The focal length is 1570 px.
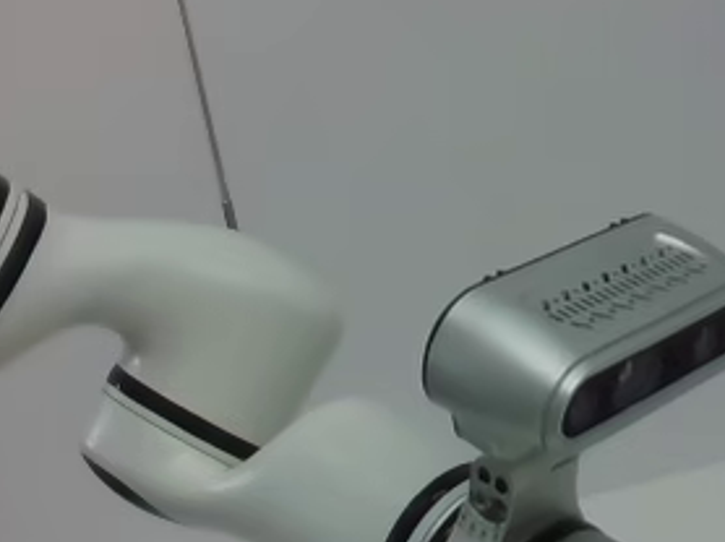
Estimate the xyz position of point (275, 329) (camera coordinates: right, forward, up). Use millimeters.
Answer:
(-28, 509, -19)

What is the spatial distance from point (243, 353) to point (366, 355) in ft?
1.113

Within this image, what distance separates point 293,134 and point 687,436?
28.6 cm

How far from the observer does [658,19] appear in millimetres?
848

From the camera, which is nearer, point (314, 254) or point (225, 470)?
point (225, 470)

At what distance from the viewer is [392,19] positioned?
2.671 feet

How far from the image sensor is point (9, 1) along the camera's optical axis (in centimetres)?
77.1

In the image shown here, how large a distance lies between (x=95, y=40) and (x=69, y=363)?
0.518 ft

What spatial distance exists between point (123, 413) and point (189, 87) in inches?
12.49

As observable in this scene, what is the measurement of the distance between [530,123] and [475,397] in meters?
0.462

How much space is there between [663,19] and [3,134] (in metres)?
0.344

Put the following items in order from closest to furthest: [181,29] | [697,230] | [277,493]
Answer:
1. [277,493]
2. [181,29]
3. [697,230]

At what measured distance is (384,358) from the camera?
84.5 cm

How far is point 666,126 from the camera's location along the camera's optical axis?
860mm

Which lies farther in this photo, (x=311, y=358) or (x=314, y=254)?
(x=314, y=254)

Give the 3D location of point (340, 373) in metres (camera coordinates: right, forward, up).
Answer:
(-0.012, 0.842, -0.055)

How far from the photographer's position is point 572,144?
848 mm

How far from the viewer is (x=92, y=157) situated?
0.792 m

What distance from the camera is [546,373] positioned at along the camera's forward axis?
0.384 metres

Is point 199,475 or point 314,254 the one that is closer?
point 199,475

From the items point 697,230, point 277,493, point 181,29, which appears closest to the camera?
point 277,493

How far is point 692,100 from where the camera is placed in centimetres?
86.0

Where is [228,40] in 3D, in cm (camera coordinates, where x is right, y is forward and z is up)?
(-6.5, 79.7, 11.3)
